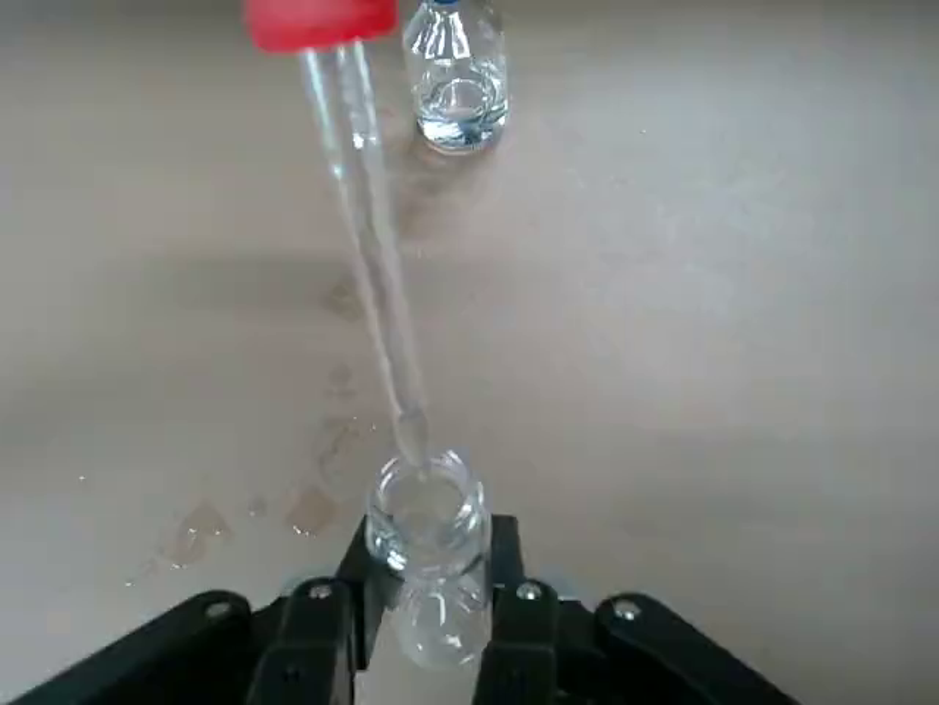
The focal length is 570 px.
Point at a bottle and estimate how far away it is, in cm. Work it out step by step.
Location: (455, 40)
Edge pixels: (409, 79), (506, 72)
Size in the image = √((506 − 409)² + (79 − 72)²) = 97 px
True size ≈ 5.6 cm
Depth = focal length × true size ÷ size in the image = 570 × 5.6 ÷ 97 = 32.9 cm
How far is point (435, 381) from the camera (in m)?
0.29
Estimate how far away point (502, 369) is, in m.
0.29
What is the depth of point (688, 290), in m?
0.30
